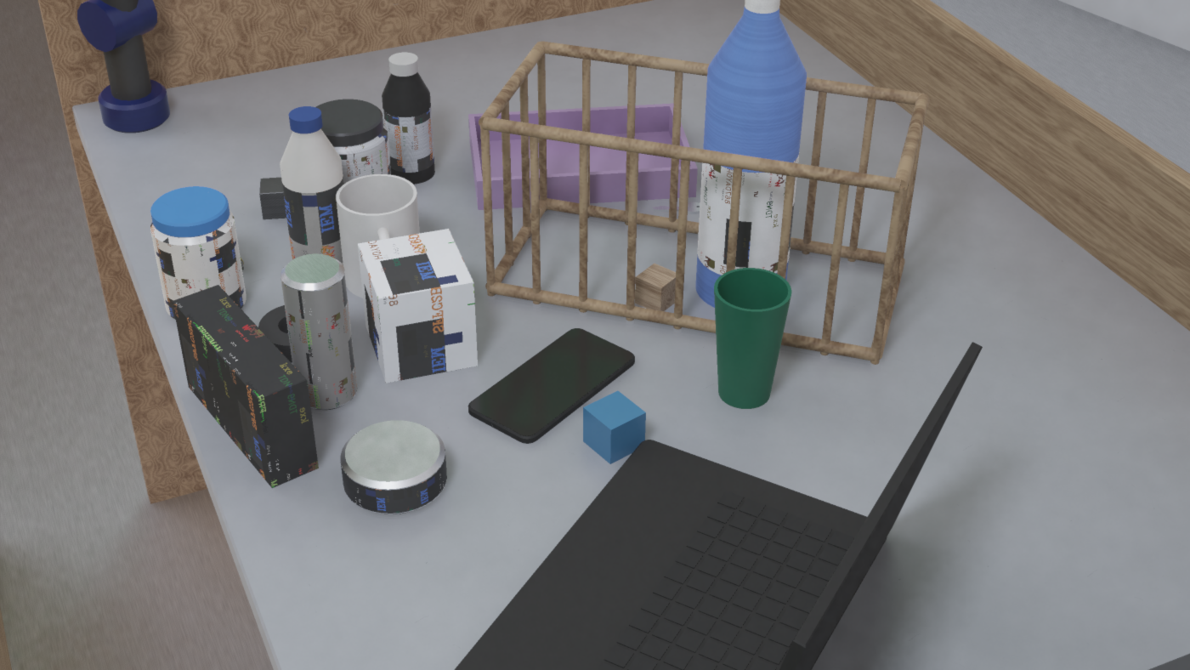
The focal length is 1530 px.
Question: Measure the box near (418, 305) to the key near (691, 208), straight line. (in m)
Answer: about 0.39m

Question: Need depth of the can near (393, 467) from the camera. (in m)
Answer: about 1.23m

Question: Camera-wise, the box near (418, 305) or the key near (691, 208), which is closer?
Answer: the box

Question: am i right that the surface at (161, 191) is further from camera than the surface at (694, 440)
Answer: yes

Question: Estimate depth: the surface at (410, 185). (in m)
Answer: about 1.47m

